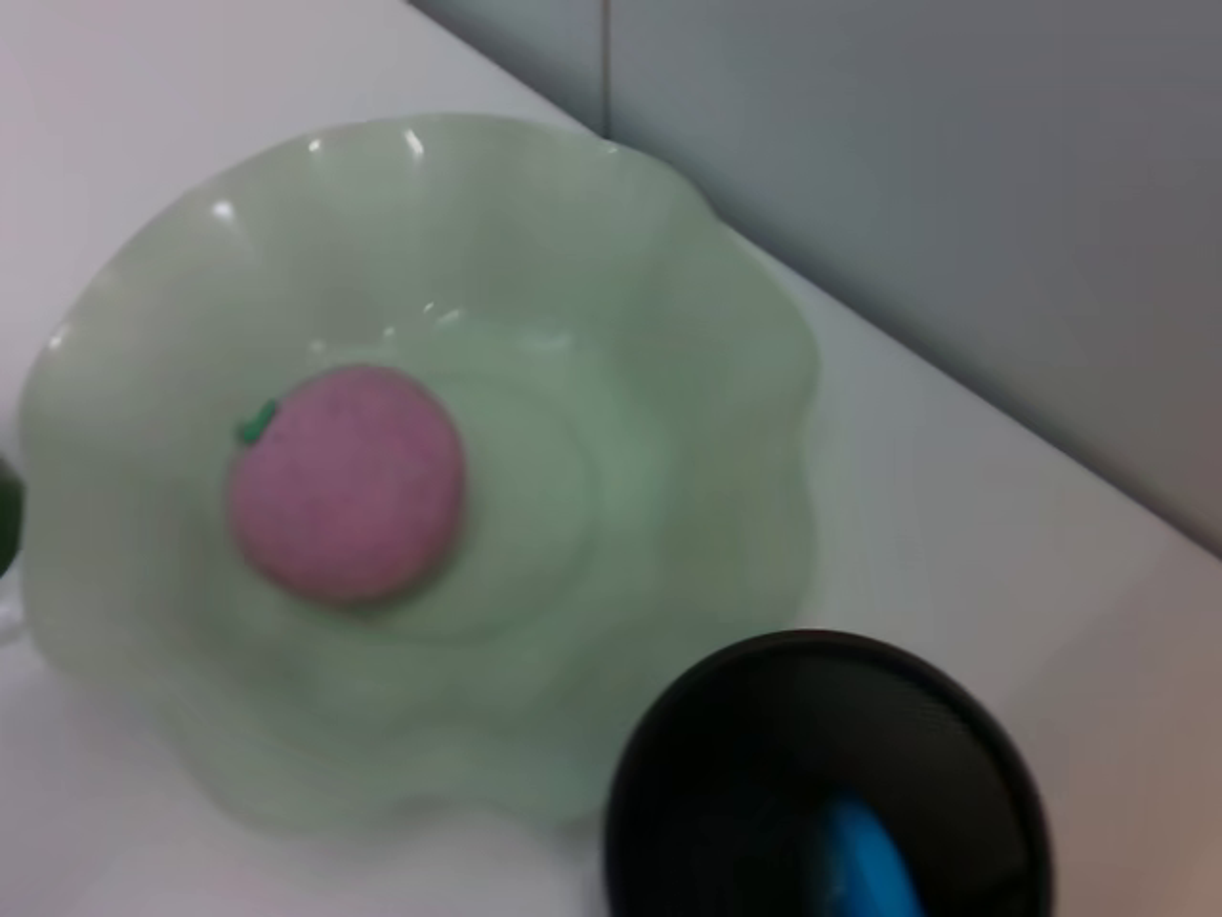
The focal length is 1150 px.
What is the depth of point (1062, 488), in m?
0.364
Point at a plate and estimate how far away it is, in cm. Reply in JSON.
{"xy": [724, 346], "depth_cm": 33.9}
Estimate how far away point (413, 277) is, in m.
0.378
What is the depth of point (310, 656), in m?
0.332
